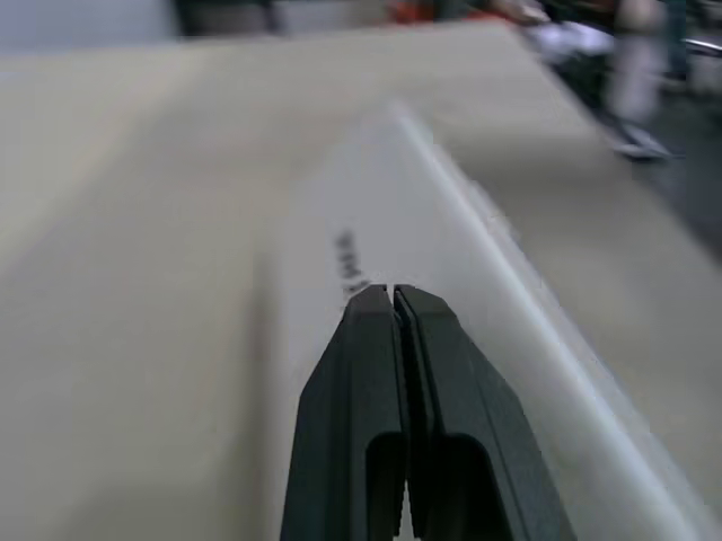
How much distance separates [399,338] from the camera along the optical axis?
0.076 meters

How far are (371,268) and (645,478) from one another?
82mm

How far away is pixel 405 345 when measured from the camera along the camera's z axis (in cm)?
7.6

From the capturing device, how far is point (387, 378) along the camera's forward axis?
0.066 m

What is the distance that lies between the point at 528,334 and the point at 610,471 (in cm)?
2.9

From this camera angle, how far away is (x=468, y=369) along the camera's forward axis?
69 mm

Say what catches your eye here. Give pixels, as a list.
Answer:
- lid (451,247)

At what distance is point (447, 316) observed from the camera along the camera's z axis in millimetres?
79

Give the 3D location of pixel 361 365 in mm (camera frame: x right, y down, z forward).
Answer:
(0, 14, 67)

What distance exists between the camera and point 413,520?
69mm

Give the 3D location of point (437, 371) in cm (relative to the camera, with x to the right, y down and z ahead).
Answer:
(1.2, 1.5, 6.7)

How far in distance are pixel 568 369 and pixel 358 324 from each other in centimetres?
4.6

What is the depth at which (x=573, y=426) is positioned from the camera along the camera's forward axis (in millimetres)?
84

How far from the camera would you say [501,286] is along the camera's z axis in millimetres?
101
